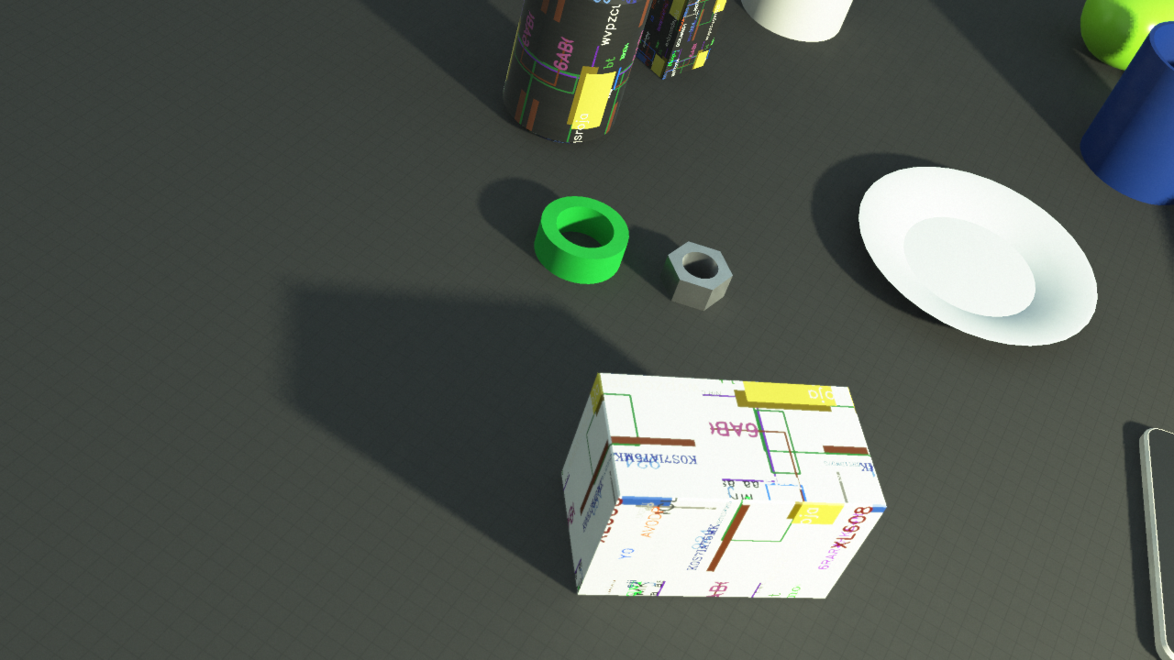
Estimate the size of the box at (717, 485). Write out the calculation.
Actual span ~ 14.2 cm
Edges: (563, 483), (879, 488)
Span in the image = sqrt((879 - 563)**2 + (488 - 483)**2) = 316 px
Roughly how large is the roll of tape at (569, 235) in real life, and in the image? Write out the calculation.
Actual span ~ 4.7 cm
Edges: (539, 226), (622, 253)
Span in the image = sqrt((622 - 539)**2 + (253 - 226)**2) = 87 px
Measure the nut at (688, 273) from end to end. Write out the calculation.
Actual span ~ 3.6 cm
Edges: (664, 265), (727, 286)
Span in the image = sqrt((727 - 664)**2 + (286 - 265)**2) = 66 px
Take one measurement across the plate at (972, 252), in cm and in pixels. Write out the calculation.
Actual span ~ 14.8 cm
Edges: (865, 193), (1089, 318)
Span in the image = sqrt((1089 - 865)**2 + (318 - 193)**2) = 257 px
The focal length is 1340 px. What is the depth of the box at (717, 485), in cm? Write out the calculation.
Distance = focal length * actual span / span in the image = 1340 * 14.2 / 316 = 60.2 cm
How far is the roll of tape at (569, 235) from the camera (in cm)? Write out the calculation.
Distance = focal length * actual span / span in the image = 1340 * 4.7 / 87 = 72.4 cm
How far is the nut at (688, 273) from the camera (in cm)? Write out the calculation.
Distance = focal length * actual span / span in the image = 1340 * 3.6 / 66 = 73.1 cm
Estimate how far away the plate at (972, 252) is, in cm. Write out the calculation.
Distance = focal length * actual span / span in the image = 1340 * 14.8 / 257 = 77.2 cm
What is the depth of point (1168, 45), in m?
0.896
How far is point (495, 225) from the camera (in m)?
0.736
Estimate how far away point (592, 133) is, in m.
0.792
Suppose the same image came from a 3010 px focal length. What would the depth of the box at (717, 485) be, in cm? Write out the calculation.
Distance = focal length * actual span / span in the image = 3010 * 14.2 / 316 = 135.3 cm
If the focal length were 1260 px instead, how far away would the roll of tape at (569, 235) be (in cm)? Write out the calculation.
Distance = focal length * actual span / span in the image = 1260 * 4.7 / 87 = 68.1 cm
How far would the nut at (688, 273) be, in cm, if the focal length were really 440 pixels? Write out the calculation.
Distance = focal length * actual span / span in the image = 440 * 3.6 / 66 = 24.0 cm
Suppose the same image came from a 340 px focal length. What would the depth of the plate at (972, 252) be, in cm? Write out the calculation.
Distance = focal length * actual span / span in the image = 340 * 14.8 / 257 = 19.6 cm
